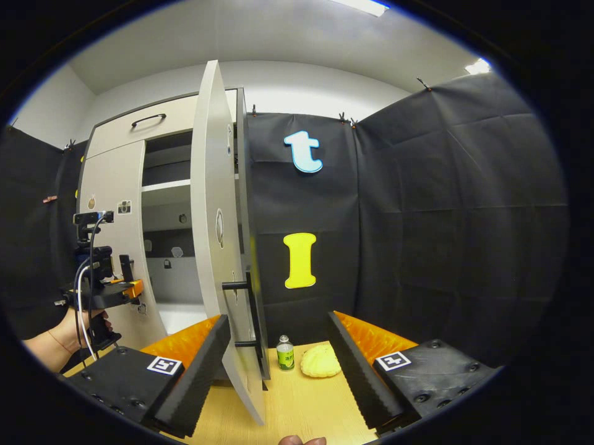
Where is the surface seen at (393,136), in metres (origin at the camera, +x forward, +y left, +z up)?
(0.254, -0.152, 0.148)

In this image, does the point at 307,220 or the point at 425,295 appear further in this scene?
the point at 307,220

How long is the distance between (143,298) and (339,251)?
0.263 metres

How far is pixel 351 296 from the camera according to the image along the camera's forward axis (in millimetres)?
299

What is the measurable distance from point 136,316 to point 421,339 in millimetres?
312

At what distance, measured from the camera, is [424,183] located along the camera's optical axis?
0.211m

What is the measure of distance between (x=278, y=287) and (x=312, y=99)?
401mm

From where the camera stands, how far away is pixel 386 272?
25.7 cm

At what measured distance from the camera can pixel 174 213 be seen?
0.184 m

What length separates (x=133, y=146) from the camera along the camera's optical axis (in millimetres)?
100

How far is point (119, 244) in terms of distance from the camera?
96mm

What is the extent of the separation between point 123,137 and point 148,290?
0.138m

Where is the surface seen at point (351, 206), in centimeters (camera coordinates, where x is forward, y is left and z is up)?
(30.9, -8.8, 2.9)

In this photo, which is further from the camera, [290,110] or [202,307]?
[290,110]

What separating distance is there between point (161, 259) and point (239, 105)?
191mm

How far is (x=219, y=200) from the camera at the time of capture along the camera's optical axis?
6.6 centimetres

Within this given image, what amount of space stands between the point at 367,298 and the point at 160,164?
352mm

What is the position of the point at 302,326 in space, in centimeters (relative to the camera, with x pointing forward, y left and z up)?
(27.7, -1.4, -18.8)

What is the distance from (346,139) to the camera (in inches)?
13.02

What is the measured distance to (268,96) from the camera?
30.1 centimetres
